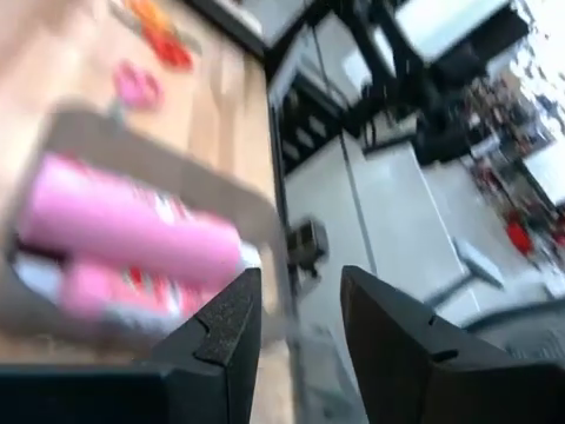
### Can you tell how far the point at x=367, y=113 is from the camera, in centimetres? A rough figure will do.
About 84 centimetres.

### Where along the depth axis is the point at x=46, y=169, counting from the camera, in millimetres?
About 208 millimetres.

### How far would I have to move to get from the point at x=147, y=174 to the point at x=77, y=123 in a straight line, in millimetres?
About 63 millimetres.

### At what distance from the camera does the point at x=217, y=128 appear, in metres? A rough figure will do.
About 0.50 metres.

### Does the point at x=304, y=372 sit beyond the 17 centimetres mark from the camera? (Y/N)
Y.

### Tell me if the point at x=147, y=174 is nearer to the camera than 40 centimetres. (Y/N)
Y.

